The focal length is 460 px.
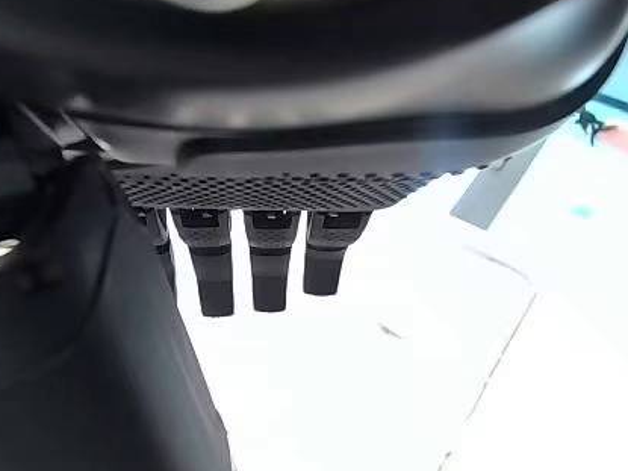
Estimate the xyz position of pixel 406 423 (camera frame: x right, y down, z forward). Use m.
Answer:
(0.137, 0.281, 0.674)

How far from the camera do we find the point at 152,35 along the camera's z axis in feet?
0.15

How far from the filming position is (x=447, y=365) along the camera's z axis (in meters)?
0.73

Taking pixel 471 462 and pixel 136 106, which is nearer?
pixel 136 106

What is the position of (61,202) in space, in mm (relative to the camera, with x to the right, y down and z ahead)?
(-29, -4, 50)

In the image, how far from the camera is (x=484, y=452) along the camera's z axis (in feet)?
2.00

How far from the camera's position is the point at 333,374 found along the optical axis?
2.309 feet

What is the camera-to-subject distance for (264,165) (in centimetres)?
6.9

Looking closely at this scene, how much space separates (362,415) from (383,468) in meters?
0.08

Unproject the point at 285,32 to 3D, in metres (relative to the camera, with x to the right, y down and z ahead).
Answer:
(-0.003, -0.020, 0.048)

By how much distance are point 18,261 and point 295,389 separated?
26.77 inches

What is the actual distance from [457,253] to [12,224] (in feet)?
2.82

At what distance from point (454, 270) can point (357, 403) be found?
0.30 metres

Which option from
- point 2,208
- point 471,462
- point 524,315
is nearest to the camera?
point 2,208

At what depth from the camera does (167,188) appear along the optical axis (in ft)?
0.27

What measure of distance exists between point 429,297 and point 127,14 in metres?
0.79

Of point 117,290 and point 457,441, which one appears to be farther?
point 457,441

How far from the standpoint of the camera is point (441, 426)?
677mm

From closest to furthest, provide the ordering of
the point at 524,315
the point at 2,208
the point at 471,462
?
the point at 2,208 → the point at 471,462 → the point at 524,315

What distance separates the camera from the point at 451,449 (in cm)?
65.6

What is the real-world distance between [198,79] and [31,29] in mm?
16

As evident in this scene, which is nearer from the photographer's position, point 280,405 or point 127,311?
point 127,311

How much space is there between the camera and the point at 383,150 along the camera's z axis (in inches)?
2.59
